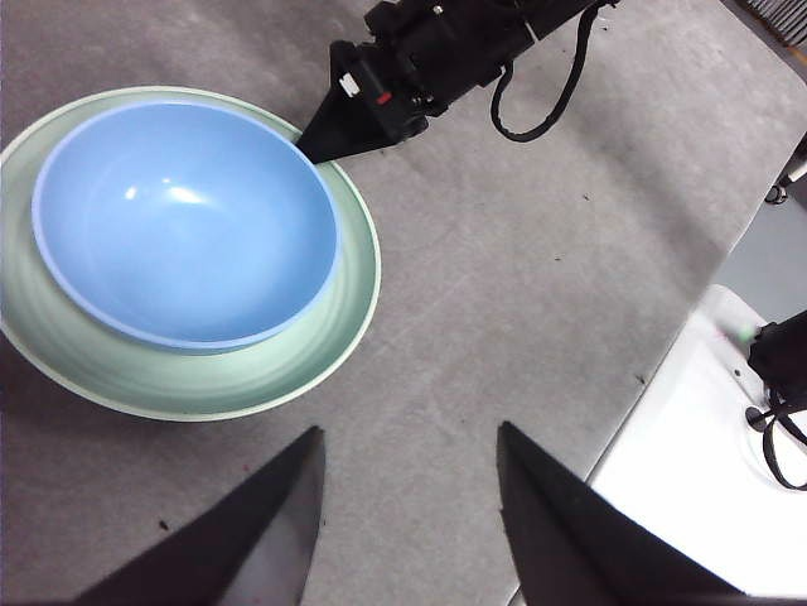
Operator: Can you tell me the distance from the gripper's fingers to the green plate at x=342, y=317?
A) 19 centimeters B) 14 centimeters
Robot: A
Operator: Aligning with the blue bowl at x=183, y=221. Lateral correction? Vertical correction?
A) 13 centimeters left / 0 centimeters up B) 13 centimeters right / 0 centimeters up
Robot: A
Operator: How far must the end effector move forward until its tips are level with the blue bowl at x=183, y=221?
A) 29 centimeters B) 14 centimeters C) 20 centimeters D) 10 centimeters
Robot: C
